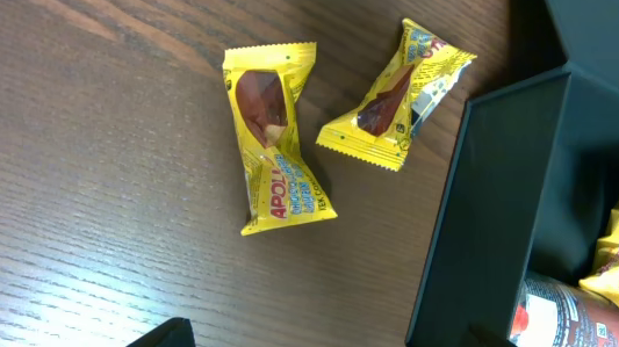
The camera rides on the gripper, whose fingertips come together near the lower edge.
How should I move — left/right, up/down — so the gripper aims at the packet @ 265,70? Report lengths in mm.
I'd say 32 mm left and 48 mm up.

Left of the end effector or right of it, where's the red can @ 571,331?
I'd say right.

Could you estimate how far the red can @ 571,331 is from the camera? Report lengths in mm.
It's roughly 215 mm from the lens.

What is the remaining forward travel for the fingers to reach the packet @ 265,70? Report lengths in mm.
Approx. 148 mm.

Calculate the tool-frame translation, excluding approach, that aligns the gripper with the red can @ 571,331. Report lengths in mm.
Move 144 mm right and 88 mm down.

